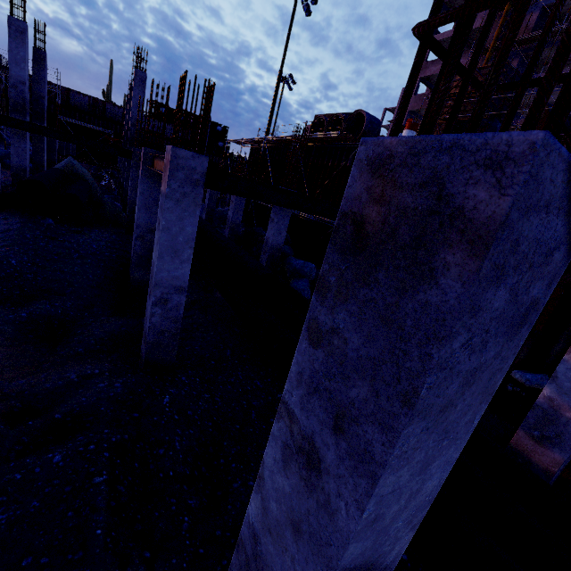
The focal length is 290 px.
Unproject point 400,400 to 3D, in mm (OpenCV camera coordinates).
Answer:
(365, 365, 909)

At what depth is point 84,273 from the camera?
9.63 metres

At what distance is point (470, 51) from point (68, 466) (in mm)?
45515

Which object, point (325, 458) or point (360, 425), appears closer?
point (360, 425)

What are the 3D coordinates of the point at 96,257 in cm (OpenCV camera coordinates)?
(-698, -104, 1055)

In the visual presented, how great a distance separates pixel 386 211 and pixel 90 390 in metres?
5.55

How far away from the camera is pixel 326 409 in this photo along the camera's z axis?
1.19 m

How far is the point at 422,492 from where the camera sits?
1248mm

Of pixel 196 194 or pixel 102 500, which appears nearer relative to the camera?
pixel 102 500

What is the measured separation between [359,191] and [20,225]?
1363 centimetres

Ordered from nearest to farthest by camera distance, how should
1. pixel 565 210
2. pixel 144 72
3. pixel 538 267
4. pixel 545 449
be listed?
pixel 565 210 < pixel 538 267 < pixel 545 449 < pixel 144 72

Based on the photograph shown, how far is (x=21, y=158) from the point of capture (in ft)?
47.6

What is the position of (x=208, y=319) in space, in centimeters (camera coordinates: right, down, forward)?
(-249, 111, 920)

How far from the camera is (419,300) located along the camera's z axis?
873mm

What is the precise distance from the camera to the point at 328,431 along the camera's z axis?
1.17m

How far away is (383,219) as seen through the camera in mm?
1006

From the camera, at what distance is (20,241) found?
31.4 feet

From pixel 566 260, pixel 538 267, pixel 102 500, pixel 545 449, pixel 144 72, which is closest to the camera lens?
pixel 538 267

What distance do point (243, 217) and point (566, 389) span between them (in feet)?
72.3

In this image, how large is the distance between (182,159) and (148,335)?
333cm

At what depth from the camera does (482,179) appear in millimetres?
748

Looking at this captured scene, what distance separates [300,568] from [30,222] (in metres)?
14.0
